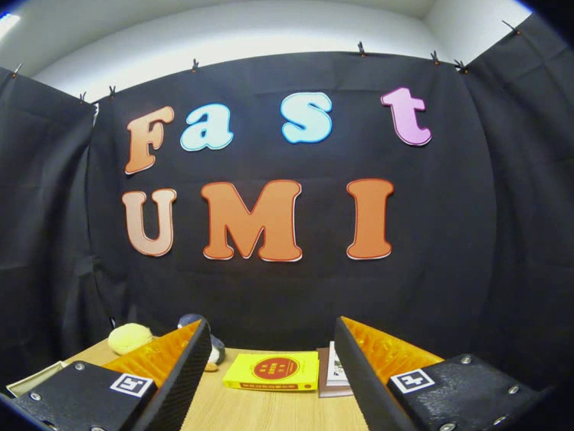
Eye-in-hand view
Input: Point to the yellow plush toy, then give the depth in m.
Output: (130,337), 0.608 meters
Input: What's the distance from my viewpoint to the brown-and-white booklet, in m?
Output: I'd estimate 0.503 meters.
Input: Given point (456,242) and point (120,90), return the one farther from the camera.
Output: That would be point (120,90).
